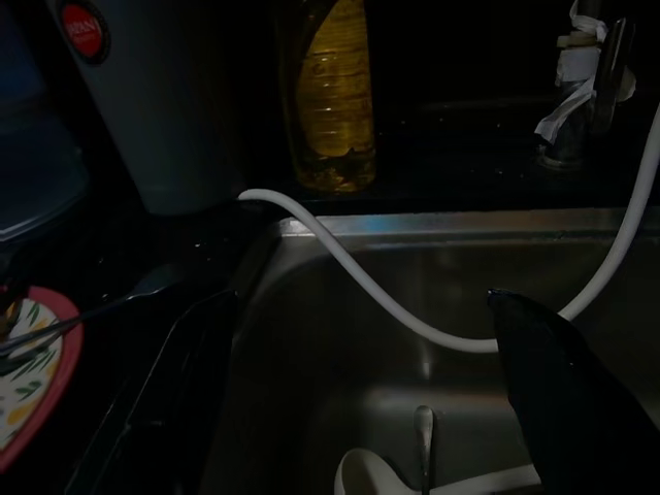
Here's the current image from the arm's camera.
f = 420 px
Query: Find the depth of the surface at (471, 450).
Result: 40.6 cm
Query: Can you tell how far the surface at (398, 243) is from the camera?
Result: 37.3 cm
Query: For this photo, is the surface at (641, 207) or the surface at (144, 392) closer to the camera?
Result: the surface at (144, 392)
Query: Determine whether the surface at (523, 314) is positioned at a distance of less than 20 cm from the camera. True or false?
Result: true
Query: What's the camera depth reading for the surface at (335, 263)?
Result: 37.2 cm
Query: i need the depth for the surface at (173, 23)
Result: 32.8 cm
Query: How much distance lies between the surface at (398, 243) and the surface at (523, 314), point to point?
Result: 28.1 cm
